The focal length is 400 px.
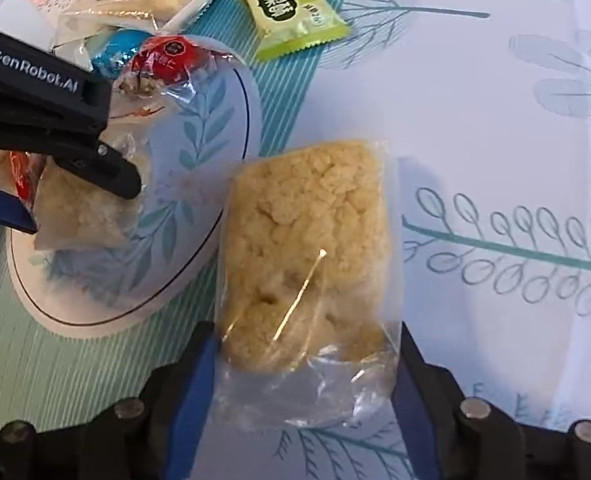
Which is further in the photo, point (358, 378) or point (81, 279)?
point (81, 279)

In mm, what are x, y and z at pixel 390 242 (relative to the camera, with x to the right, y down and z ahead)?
(30, 1, 126)

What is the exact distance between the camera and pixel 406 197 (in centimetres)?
15.9

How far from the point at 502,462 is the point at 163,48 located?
0.724ft

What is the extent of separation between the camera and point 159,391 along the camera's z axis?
88 millimetres

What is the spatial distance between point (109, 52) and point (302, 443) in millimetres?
256

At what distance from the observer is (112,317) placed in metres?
0.184

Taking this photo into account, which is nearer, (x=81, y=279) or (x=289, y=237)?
(x=289, y=237)

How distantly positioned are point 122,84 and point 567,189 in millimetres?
216

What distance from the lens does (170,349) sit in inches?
6.66

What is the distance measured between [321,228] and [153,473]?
86 mm

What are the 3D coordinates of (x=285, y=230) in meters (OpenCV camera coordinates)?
(-0.003, -0.003, 0.129)

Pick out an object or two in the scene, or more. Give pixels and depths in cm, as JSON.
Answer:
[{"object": "plate", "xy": [201, 182], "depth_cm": 19.3}, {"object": "green-yellow small pack", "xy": [293, 12], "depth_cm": 19.1}, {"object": "table", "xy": [529, 90], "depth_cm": 15.6}]

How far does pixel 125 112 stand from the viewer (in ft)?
0.595

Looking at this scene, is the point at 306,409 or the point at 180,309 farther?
the point at 180,309

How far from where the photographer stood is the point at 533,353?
0.409 ft

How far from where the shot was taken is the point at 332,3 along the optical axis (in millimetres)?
209

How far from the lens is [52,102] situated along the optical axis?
11.0cm
